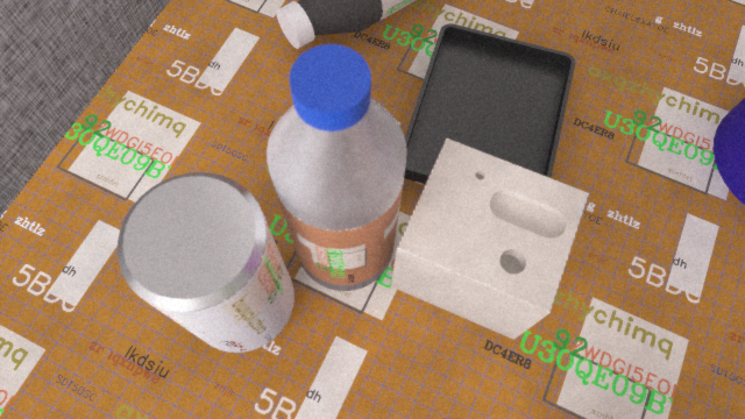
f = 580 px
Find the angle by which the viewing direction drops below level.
Approximately 68 degrees.
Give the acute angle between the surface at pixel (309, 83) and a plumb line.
Approximately 90 degrees.
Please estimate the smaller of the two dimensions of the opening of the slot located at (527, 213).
Approximately 18 millimetres.
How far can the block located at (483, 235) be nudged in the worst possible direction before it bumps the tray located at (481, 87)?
Approximately 5 millimetres.
